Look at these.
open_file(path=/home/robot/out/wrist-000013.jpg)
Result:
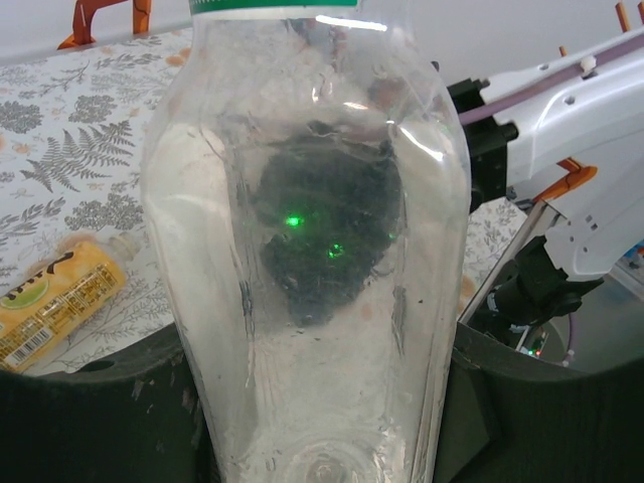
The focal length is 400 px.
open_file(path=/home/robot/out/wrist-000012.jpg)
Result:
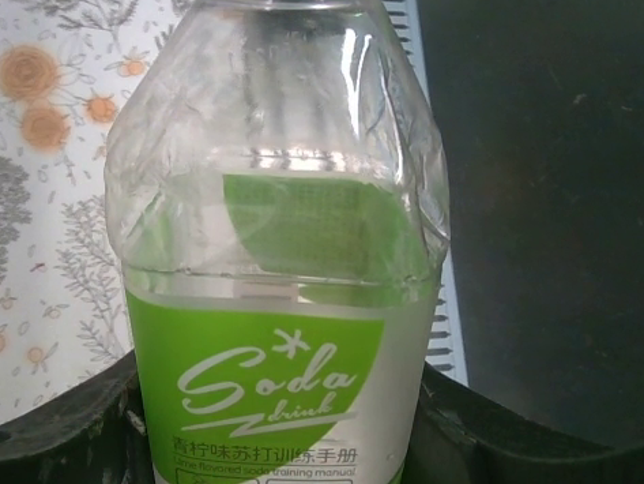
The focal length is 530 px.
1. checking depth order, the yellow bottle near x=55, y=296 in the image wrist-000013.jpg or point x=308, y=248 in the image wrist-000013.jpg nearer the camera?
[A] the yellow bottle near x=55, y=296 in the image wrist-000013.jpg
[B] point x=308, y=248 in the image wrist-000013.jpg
B
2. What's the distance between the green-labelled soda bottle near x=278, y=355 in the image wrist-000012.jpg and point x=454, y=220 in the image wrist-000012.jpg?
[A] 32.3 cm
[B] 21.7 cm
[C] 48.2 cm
A
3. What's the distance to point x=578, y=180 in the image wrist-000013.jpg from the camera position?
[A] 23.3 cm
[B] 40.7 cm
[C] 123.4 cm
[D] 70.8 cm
D
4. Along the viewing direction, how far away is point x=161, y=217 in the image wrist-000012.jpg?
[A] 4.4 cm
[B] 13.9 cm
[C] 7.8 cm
C
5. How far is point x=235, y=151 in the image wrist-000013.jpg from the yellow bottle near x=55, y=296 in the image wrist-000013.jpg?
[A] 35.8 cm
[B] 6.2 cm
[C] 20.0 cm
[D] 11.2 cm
A
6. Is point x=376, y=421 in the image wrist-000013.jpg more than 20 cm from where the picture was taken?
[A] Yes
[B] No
B
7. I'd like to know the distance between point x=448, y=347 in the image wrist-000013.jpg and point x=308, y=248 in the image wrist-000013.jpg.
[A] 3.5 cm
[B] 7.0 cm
A
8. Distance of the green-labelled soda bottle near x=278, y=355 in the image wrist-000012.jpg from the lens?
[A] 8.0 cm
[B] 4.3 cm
A
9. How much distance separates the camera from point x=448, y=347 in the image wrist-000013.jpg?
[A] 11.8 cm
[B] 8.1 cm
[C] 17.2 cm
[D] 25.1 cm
B
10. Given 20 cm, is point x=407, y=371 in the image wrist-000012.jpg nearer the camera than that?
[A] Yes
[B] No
A
